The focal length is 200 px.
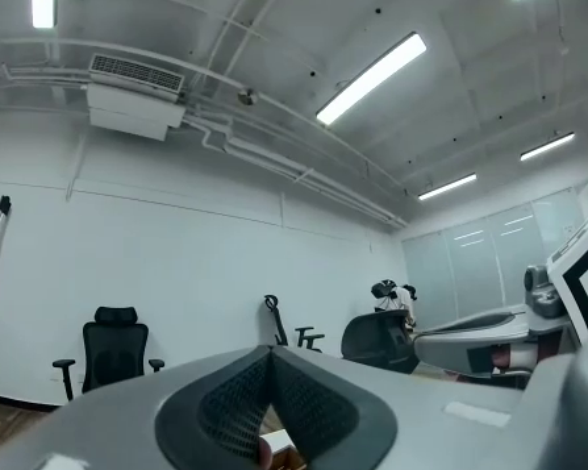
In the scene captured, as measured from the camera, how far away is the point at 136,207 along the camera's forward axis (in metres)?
5.434

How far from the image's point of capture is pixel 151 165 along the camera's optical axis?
616.6 cm

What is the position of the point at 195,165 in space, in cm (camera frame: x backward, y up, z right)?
(-731.4, 290.2, -390.5)

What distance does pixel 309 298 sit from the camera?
8.853 metres

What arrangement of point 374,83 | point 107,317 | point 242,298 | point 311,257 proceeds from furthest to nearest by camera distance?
1. point 311,257
2. point 242,298
3. point 374,83
4. point 107,317

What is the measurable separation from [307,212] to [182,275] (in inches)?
272.56

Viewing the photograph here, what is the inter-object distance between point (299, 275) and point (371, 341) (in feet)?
22.553

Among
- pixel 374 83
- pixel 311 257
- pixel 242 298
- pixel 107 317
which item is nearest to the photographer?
pixel 107 317

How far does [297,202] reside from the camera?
408.63 inches

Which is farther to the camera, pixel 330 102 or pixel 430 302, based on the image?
pixel 430 302

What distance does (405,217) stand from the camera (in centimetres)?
1621.2

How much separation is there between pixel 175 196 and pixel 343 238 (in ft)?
30.313

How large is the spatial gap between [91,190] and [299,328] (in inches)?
361.36

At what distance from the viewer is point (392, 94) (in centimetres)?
801.9

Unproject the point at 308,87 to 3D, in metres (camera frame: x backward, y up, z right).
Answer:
(-7.513, 6.188, 0.715)

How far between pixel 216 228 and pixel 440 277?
611.05 inches

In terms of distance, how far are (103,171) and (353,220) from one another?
1333.8 centimetres

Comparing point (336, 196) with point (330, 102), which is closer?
point (330, 102)

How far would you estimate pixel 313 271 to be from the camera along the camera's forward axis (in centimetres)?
951.9

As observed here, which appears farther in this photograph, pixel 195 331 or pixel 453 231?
pixel 453 231

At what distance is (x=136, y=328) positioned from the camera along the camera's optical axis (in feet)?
12.872

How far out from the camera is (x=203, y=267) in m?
6.291

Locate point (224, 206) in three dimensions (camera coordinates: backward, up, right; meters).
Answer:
(-7.602, 1.190, -2.745)
